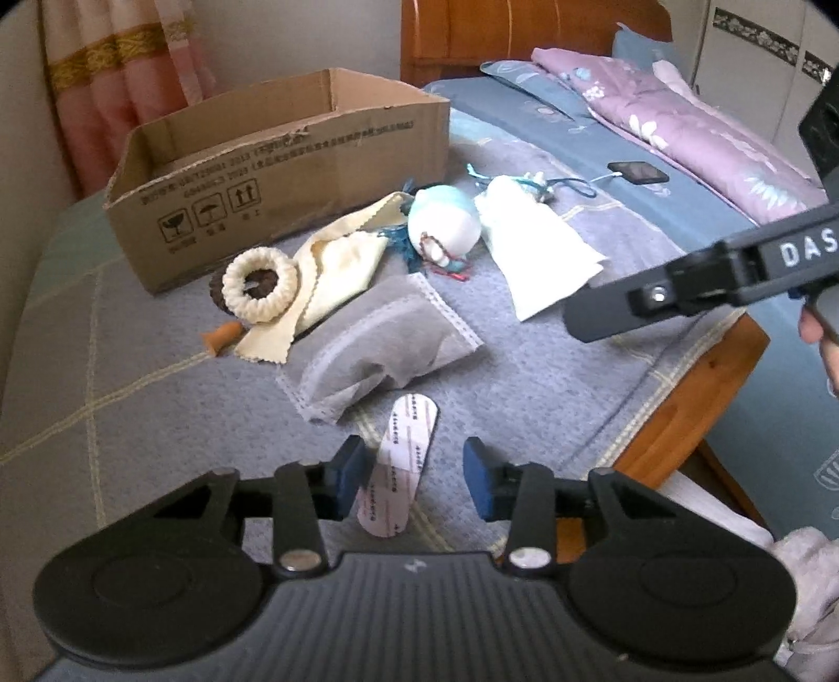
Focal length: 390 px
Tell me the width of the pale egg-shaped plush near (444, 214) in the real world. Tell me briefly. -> 4.5cm, roughly.
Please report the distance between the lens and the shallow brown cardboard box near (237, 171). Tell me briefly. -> About 20.4cm.
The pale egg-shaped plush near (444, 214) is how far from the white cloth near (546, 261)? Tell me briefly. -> Best guess: 6.5cm.
